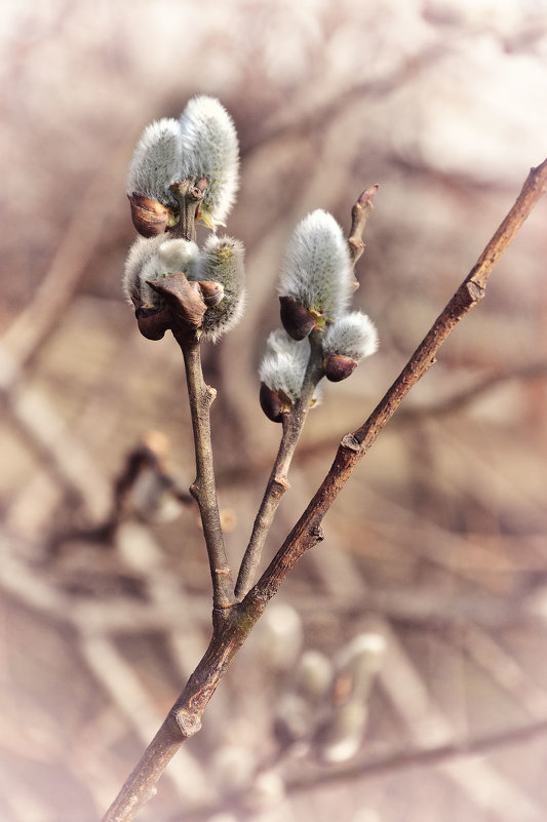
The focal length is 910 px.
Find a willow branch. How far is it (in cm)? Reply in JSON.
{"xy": [308, 519], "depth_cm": 13.4}
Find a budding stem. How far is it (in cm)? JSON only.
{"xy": [206, 472], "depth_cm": 13.6}
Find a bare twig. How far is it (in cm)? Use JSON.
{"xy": [298, 418], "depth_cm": 14.3}
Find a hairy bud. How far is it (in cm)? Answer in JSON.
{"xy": [210, 155], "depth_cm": 14.5}
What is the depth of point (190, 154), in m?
0.15
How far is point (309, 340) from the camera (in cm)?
15.1
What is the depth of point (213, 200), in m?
0.15
